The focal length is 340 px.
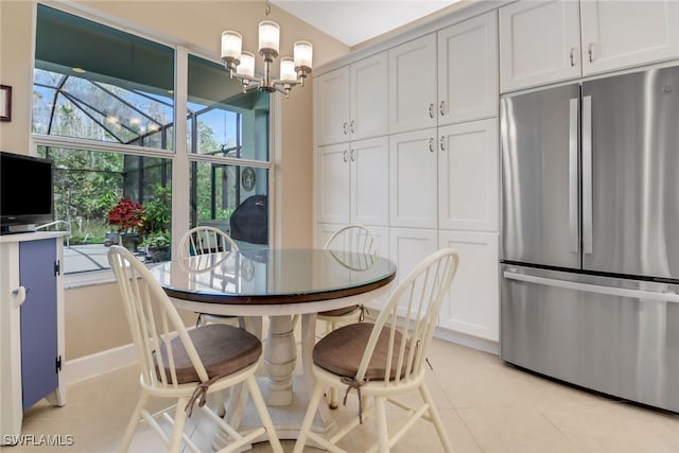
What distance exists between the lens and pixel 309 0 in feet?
10.6

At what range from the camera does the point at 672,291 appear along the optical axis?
5.64 ft

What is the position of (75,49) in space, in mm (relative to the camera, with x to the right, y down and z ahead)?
(-1713, -1151, 2234)

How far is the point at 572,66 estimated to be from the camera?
2.05 metres

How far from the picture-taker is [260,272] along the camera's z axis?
1.55 meters

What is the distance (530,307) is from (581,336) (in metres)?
0.30

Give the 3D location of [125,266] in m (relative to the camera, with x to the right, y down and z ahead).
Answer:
(-0.71, 0.13, 1.15)

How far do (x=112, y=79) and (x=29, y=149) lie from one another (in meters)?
0.75

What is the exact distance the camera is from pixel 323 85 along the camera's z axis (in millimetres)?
3584

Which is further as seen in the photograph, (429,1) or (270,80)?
(429,1)

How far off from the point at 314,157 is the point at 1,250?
2646 mm

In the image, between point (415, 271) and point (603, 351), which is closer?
point (415, 271)

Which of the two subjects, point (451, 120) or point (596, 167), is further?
point (451, 120)

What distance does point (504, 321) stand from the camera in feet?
7.61

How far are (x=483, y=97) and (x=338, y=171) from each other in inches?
58.5

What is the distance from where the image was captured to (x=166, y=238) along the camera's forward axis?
2707mm

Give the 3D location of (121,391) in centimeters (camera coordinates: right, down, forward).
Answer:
(-128, 97, 201)

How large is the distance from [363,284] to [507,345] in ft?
5.13

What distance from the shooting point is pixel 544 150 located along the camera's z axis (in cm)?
211

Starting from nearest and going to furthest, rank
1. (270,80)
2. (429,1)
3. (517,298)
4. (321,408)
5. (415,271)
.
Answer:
1. (415,271)
2. (321,408)
3. (270,80)
4. (517,298)
5. (429,1)

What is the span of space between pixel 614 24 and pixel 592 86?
35 cm

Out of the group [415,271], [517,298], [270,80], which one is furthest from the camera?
[517,298]

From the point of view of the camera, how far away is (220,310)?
1163mm
